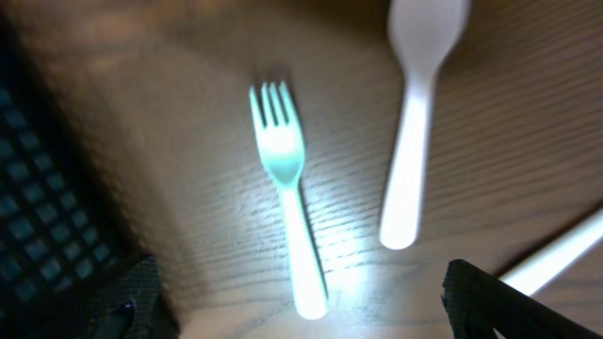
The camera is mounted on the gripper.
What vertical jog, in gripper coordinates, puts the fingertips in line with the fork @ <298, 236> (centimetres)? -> 5.0 centimetres down
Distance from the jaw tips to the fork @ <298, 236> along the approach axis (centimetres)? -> 8.7 centimetres
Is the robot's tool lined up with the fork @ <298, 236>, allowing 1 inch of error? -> no
